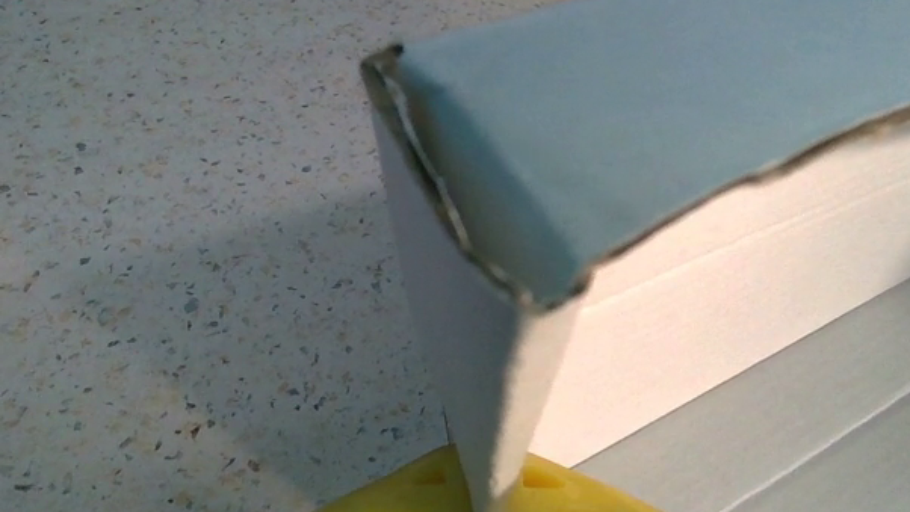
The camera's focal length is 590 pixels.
**Give the lateral move that would center the gripper on the paper box seen at x=680, y=106. Answer in a sentence.**
The lateral move that lines the hand up with the paper box seen at x=680, y=106 is 1.9 centimeters to the right.

